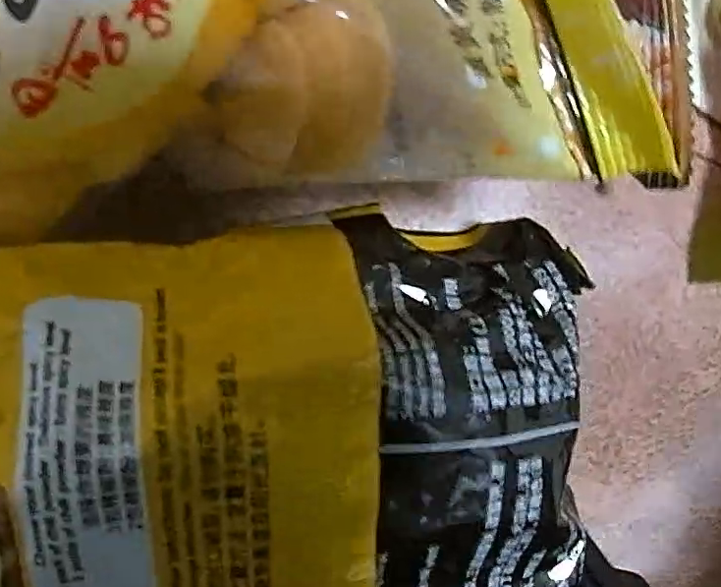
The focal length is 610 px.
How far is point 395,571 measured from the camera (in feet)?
0.23

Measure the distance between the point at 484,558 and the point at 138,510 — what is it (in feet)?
0.15

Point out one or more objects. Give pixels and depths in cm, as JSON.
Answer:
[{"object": "yellow packet", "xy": [146, 459], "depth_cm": 5.9}, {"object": "black packet", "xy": [471, 478], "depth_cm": 7.3}]

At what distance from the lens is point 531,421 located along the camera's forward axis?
0.08m

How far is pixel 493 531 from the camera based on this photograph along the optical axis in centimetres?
7.5

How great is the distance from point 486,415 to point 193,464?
0.04m

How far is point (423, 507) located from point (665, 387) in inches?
4.43

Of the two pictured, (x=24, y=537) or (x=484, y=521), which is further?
(x=484, y=521)

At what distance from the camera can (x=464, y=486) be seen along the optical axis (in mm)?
73

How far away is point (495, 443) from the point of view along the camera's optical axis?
0.244 ft

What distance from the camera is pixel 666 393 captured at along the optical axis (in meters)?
0.15

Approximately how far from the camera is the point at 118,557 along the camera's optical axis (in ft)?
0.19

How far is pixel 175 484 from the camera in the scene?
60 millimetres

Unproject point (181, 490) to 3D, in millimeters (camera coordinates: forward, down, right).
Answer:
(60, 21, -19)

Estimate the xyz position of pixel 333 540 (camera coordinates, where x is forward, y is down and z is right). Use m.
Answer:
(0.066, 0.029, -0.003)

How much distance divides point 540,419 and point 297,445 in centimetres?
3.4
